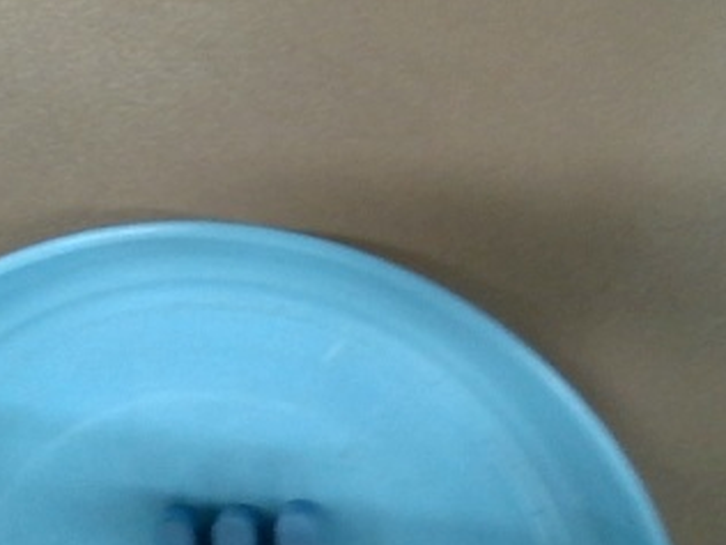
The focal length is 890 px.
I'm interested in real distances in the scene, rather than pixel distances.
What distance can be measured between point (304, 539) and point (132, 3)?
0.400 feet

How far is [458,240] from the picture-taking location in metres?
0.197

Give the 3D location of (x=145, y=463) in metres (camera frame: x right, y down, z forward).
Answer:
(-0.050, 0.043, 0.199)

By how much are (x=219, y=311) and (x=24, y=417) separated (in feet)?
0.171

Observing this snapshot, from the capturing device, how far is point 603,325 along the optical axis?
20.0 cm

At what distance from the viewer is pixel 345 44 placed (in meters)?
0.191

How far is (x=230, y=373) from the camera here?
195 millimetres

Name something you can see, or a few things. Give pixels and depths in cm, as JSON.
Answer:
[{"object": "blue plate", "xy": [224, 309], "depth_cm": 18.9}]

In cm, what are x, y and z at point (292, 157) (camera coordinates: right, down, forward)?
(-1.6, -2.5, 19.4)

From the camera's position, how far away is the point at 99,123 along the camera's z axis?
192 millimetres

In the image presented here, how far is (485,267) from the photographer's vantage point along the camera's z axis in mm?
198

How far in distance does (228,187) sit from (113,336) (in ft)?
0.135

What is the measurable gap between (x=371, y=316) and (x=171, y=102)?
6.4 centimetres

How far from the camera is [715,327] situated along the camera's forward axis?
201mm

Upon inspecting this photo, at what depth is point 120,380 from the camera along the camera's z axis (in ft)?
0.638

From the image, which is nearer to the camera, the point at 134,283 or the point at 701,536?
the point at 134,283
